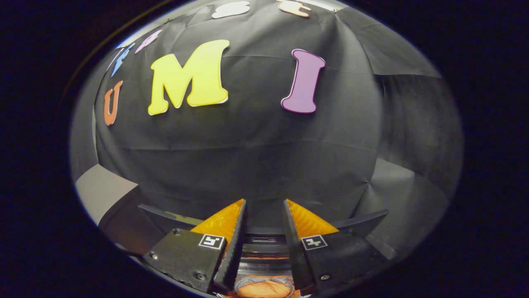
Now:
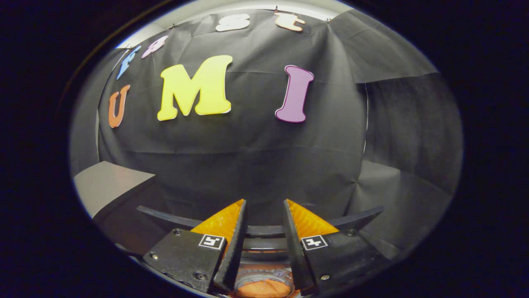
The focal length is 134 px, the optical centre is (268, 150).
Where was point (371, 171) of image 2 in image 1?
[385, 171]
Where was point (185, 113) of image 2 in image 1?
[176, 105]
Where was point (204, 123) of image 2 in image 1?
[198, 116]
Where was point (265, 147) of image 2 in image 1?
[269, 142]
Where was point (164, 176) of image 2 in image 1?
[161, 174]
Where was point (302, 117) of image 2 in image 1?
[312, 107]
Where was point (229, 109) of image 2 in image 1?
[226, 98]
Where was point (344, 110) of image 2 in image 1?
[358, 101]
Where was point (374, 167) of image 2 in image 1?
[389, 167]
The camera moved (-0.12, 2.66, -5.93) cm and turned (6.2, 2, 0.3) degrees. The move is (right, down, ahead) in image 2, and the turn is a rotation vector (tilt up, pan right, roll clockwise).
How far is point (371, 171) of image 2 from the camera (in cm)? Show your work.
In image 1: (385, 171)
Lens distortion: too large to triangulate
Depth ≈ 43.0 cm
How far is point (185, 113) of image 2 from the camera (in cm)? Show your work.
In image 1: (176, 105)
Lens distortion: too large to triangulate
Depth ≈ 37.9 cm
